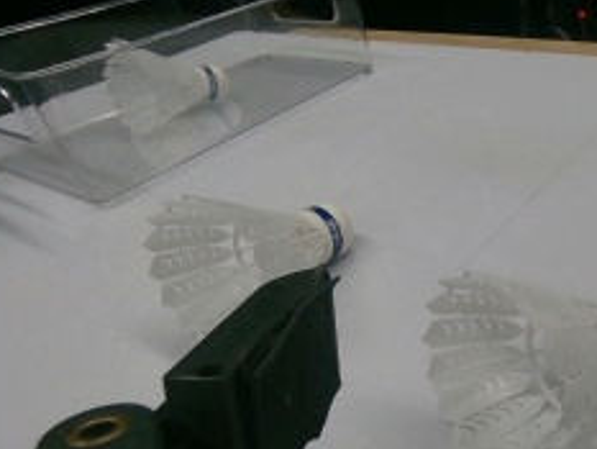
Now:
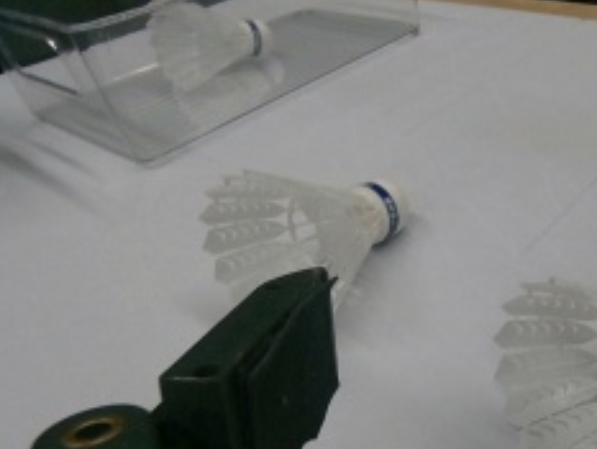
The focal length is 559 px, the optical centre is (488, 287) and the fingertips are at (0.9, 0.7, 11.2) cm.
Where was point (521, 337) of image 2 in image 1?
[449, 336]
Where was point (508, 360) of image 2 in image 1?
[439, 359]
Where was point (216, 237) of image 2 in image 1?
[162, 263]
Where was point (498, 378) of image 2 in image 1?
[430, 377]
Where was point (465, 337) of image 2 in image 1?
[405, 344]
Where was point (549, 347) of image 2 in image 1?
[478, 345]
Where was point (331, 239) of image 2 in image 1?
[277, 262]
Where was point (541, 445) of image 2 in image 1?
[474, 438]
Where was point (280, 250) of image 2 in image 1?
[227, 274]
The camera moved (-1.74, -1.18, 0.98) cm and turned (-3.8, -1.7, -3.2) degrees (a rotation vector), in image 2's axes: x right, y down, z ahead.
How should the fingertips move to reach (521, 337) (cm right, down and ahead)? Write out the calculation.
In image 1: (449, 336)
Lens distortion: small
Without the rotation = (449, 336) rotated by (3.8, 1.7, 3.2) degrees = (464, 297)
Disparity in x = 464 − 521 = -57 px
Pixels from centre = 464 − 488 = -24 px
Depth = (focal length × move right − pixels from centre × move ahead) ÷ disparity = (559 × (-1.74) − (-24) × 0.98) ÷ (-57) = (-972.66 − (-23.52)) ÷ (-57) = -949.14 ÷ (-57) = 16.7 cm
Right of the camera = (x − centre x) × depth ÷ focal length = (521 − 488) × 16.7 ÷ 559 = 1.0 cm
Down from the camera = (y − centre y) × depth ÷ focal length = (337 − 287) × 16.7 ÷ 559 = 1.5 cm
Offset = (right, down, depth) − fingertips = (1.0, 1.5, 16.7) − (0.9, 0.7, 11.2) = (0.1, 0.8, 5.5) cm
Between the fingers? no
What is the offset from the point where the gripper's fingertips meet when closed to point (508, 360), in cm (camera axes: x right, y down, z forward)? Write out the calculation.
In image 1: (439, 359)
Lens distortion: small
Without the rotation = (439, 359) rotated by (3.8, 1.7, 3.2) degrees = (453, 319)
Disparity in x = 453 − 508 = -55 px
Pixels from centre = 453 − 488 = -35 px
Depth = (focal length × move right − pixels from centre × move ahead) ÷ disparity = (559 × (-1.74) − (-35) × 0.98) ÷ (-55) = (-972.66 − (-34.3)) ÷ (-55) = -938.36 ÷ (-55) = 17.1 cm
Right of the camera = (x − centre x) × depth ÷ focal length = (508 − 488) × 17.1 ÷ 559 = 0.6 cm
Down from the camera = (y − centre y) × depth ÷ focal length = (360 − 287) × 17.1 ÷ 559 = 2.2 cm
Offset = (right, down, depth) − fingertips = (0.6, 2.2, 17.1) − (0.9, 0.7, 11.2) = (-0.3, 1.5, 5.9) cm
Between the fingers? no
